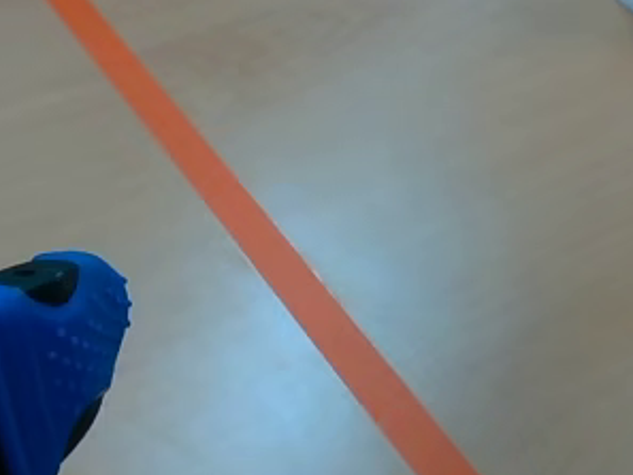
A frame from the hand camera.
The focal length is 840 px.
Query: What's the depth to pixel (602,469)? A rough figure will do. Tell me briefly.
Result: Pixel (602,469) has a depth from the camera of 31 cm.
Query: Taking pixel (425,375) as the reference, how far behind it is pixel (491,7) in depth? A rough figure will do. Answer in a sentence.
Result: Compared with pixel (425,375), pixel (491,7) is farther from the lens by 15 cm.
Query: Please determine how far apart pixel (425,375) and pixel (207,356) are. A rough figure will do. Answer in a sentence.
Result: The direct distance between pixel (425,375) and pixel (207,356) works out to 9 cm.
Query: Estimate depth: pixel (599,237). A rough figure will do. Tell me briefly.
Result: The camera's distance to pixel (599,237) comes out to 38 cm.
Query: What's the straight distance from pixel (248,64) over to pixel (602,469)? A rough figure will do. Answer in a sentence.
Result: A straight line from pixel (248,64) to pixel (602,469) would be 26 cm long.
